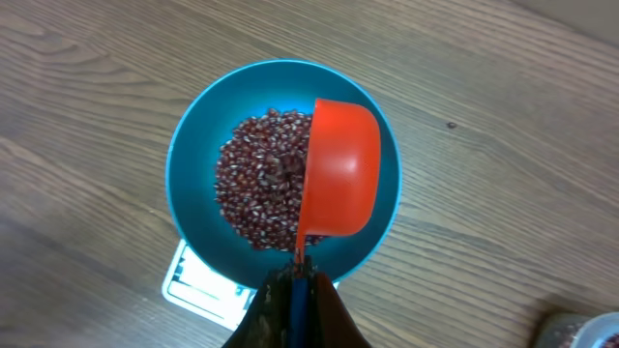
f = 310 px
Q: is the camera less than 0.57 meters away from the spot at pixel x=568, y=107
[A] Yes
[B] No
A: A
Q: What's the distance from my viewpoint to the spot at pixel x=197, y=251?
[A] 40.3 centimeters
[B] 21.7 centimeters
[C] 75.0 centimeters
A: B
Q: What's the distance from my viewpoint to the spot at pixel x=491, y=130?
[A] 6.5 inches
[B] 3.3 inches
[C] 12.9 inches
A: C
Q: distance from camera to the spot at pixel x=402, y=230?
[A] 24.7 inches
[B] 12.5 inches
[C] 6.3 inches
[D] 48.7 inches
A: B
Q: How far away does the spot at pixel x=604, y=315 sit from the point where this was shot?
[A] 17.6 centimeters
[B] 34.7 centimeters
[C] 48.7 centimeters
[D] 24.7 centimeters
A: D
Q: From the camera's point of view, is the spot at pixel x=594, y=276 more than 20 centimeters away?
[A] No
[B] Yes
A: B
